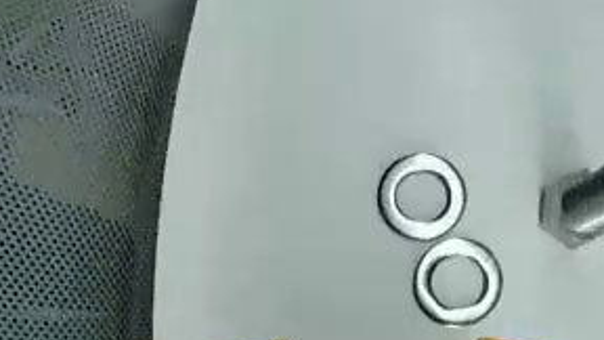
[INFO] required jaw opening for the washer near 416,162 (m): 0.035
